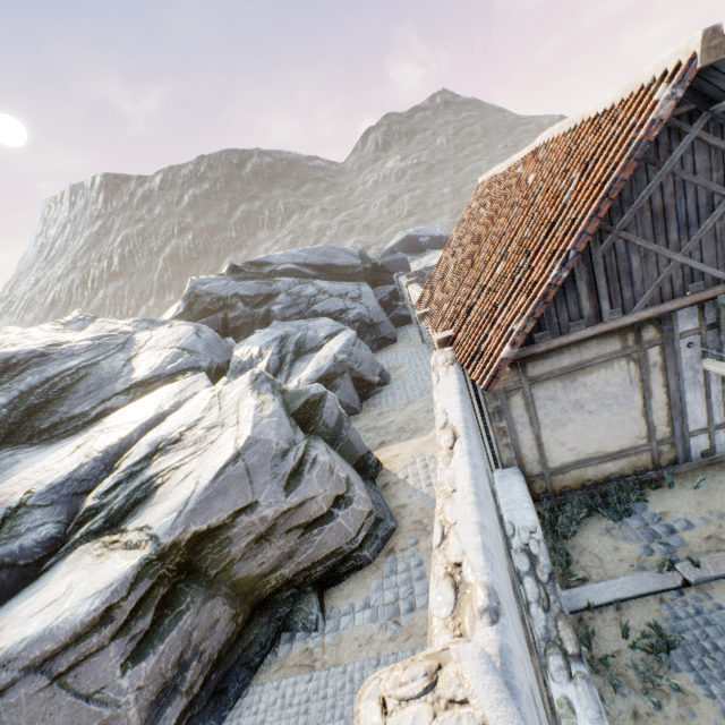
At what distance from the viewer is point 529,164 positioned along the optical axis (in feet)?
23.7

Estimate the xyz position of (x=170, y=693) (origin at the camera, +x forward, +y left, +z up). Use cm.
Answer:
(473, 251, -432)

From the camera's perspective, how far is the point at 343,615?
19.1ft

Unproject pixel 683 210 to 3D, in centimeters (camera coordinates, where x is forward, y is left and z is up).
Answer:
(478, -423, 201)

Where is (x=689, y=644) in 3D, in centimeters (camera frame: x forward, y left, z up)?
(406, -366, -315)

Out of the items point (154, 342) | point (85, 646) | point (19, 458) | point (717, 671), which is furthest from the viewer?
point (154, 342)

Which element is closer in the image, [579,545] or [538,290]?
[538,290]

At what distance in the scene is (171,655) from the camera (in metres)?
4.84

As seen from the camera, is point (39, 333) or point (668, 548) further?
point (39, 333)

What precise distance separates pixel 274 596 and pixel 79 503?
470 cm

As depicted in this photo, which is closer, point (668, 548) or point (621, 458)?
point (668, 548)

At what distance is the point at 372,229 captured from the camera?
66.9 meters

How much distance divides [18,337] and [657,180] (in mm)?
20596

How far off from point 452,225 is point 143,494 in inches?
2231

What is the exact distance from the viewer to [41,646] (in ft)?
14.5

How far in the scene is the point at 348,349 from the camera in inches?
557

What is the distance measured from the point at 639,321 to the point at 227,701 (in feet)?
26.7

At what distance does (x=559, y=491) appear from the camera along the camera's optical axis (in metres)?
6.37

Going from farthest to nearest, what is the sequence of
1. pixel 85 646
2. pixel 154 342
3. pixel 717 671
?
1. pixel 154 342
2. pixel 85 646
3. pixel 717 671

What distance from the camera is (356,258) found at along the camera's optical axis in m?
25.6

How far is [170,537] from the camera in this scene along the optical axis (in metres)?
5.14

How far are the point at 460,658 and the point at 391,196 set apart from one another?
83.7 metres

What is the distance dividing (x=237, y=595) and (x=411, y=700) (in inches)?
200
